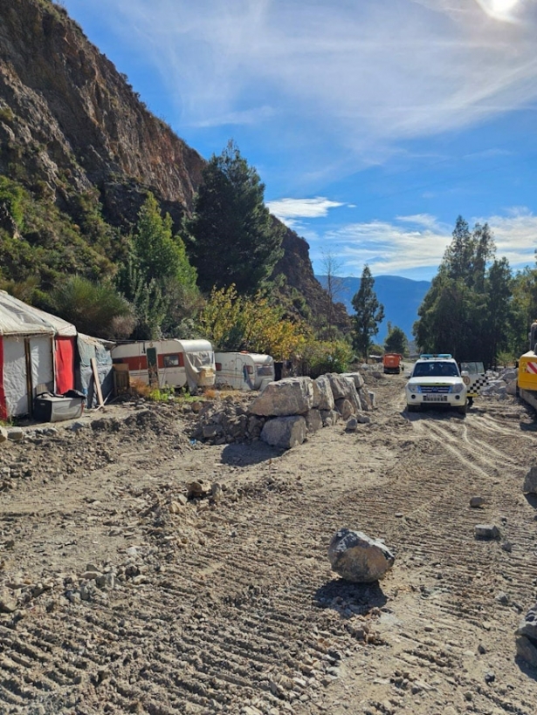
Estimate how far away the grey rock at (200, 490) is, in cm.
764.1
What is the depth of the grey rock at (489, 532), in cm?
580.9
